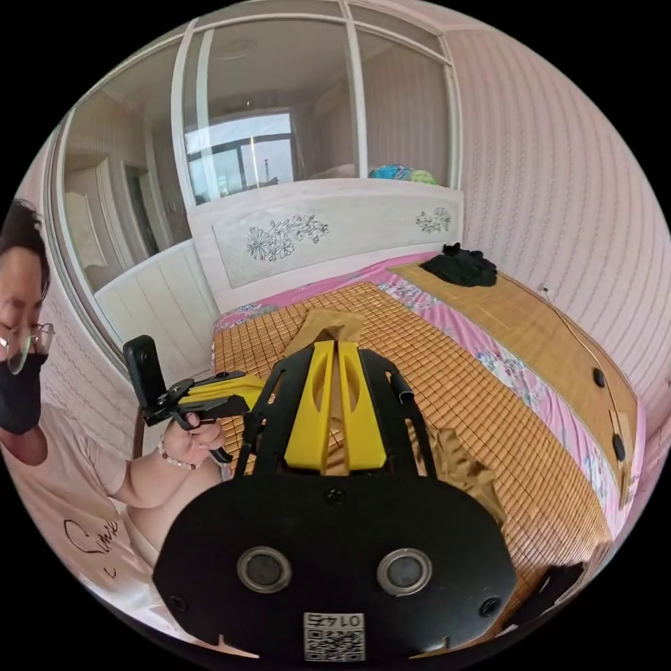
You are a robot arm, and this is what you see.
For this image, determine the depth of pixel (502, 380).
Approx. 49.6 centimeters.

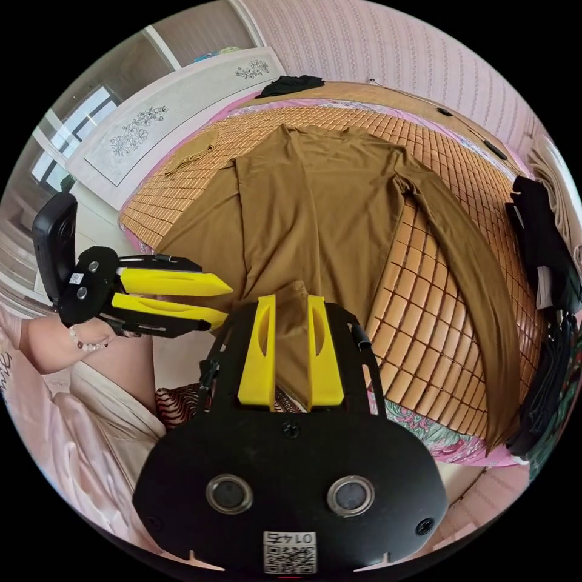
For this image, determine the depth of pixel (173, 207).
Approx. 34.7 centimeters.

